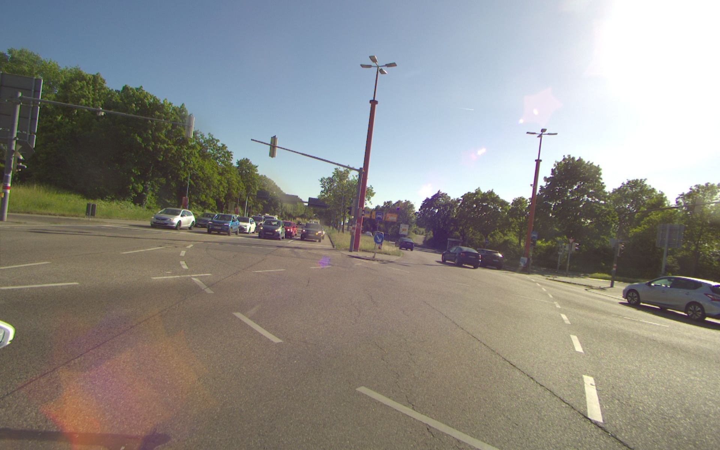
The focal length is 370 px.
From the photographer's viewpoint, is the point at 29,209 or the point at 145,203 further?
the point at 145,203

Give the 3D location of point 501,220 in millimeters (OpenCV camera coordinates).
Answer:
(20953, -2161, 55505)

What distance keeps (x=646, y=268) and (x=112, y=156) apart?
213 ft

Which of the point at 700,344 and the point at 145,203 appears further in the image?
the point at 145,203

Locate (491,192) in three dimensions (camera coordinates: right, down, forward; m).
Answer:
(22.77, -7.07, 64.73)

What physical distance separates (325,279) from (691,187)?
4908cm

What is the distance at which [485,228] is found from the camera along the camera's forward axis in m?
63.0

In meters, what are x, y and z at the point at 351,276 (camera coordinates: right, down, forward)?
(-0.33, 1.30, 12.10)

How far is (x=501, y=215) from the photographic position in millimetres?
56028

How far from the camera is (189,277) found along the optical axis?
329 inches

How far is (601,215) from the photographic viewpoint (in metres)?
43.3

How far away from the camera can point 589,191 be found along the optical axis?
45980 millimetres

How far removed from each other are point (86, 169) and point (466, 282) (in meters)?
37.6

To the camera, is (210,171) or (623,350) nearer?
(623,350)

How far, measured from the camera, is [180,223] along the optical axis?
85.9ft

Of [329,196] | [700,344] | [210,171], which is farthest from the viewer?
[329,196]

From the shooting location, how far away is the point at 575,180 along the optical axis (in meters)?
46.0

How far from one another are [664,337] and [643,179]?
68.2 m

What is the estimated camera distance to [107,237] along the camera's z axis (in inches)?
607

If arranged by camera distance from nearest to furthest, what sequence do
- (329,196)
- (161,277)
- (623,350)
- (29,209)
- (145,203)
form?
(623,350) → (161,277) → (29,209) → (145,203) → (329,196)

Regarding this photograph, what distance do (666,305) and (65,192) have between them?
1735 inches

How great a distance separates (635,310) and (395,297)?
11374 mm

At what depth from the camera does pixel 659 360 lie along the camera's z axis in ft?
20.9
